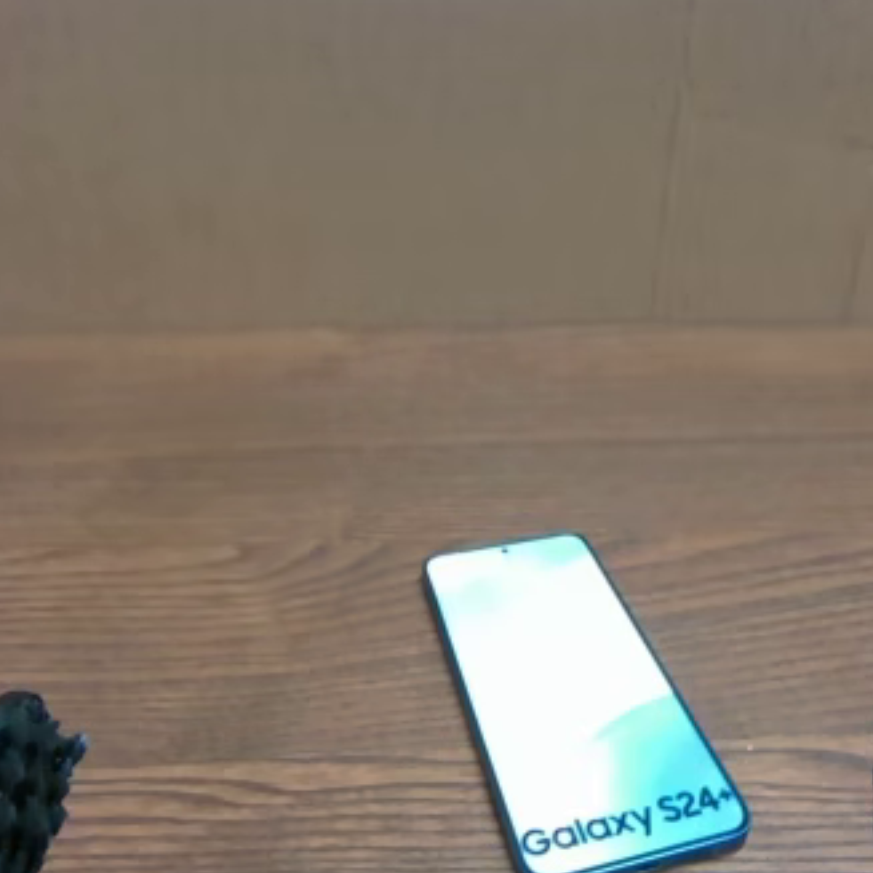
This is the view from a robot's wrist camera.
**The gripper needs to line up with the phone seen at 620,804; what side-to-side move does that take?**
right by 0.044 m

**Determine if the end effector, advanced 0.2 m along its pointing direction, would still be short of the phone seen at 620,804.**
no

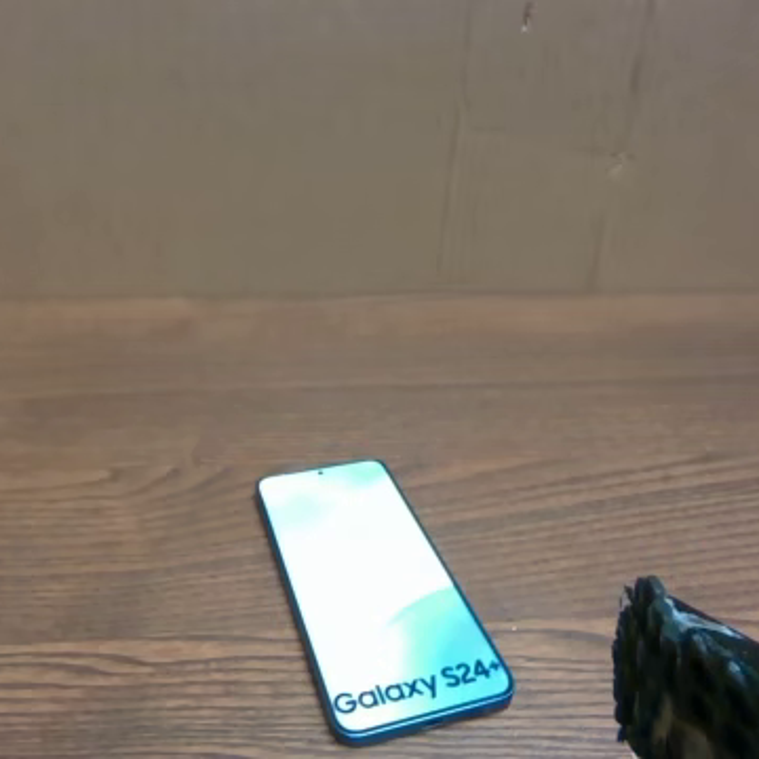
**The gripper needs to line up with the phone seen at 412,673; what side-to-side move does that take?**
right by 0.044 m

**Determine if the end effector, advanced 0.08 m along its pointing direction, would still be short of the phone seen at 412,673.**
yes

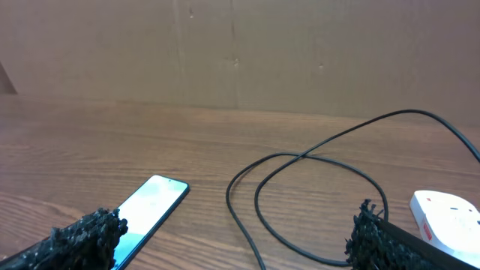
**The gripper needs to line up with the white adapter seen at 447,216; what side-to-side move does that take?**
right by 0.216 m

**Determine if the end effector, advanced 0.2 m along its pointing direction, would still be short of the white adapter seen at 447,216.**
no

